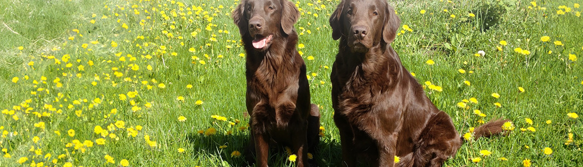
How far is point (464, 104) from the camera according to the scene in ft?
10.9

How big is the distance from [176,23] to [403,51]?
241cm

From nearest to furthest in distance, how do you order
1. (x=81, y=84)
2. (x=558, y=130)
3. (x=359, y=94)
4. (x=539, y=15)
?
(x=359, y=94) → (x=558, y=130) → (x=81, y=84) → (x=539, y=15)

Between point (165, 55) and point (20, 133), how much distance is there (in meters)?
1.61

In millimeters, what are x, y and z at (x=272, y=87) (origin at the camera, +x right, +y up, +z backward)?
(-104, -23, -2976)

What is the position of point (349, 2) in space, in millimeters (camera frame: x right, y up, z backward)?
(303, 417, -2692)

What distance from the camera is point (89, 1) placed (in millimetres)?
7464

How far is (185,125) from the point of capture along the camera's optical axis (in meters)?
3.70

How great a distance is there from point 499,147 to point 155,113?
7.94 ft

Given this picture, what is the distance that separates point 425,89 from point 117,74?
260cm

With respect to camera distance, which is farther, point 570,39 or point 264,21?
point 570,39

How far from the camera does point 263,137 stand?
9.98ft

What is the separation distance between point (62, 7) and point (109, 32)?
4.47 feet

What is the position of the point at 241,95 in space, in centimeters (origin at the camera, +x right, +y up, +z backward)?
(-40, -10, -426)

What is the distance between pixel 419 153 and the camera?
3.13 meters

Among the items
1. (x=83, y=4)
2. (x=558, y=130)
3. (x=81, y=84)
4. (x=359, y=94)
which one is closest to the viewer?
(x=359, y=94)

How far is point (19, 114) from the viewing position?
379 cm

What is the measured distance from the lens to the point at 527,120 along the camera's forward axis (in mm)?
3235

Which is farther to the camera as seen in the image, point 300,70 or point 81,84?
point 81,84

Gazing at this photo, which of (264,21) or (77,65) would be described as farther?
(77,65)

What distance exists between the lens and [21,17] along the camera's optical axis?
6.54m

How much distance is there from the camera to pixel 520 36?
507 cm

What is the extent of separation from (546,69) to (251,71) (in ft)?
8.79
